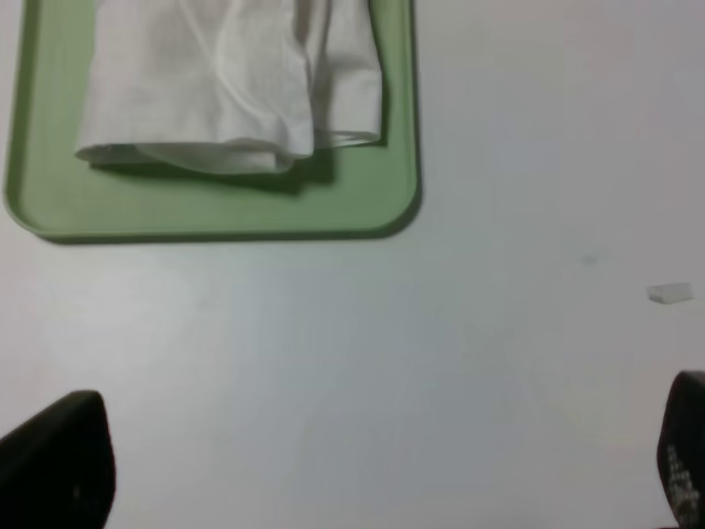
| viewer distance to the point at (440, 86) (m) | 0.456 |
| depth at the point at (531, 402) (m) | 0.412 |
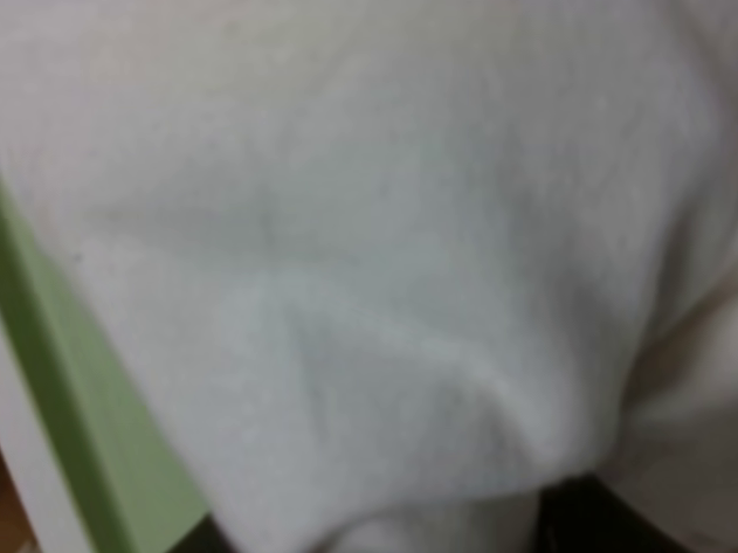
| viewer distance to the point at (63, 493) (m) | 0.262 |
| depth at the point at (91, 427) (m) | 0.251 |
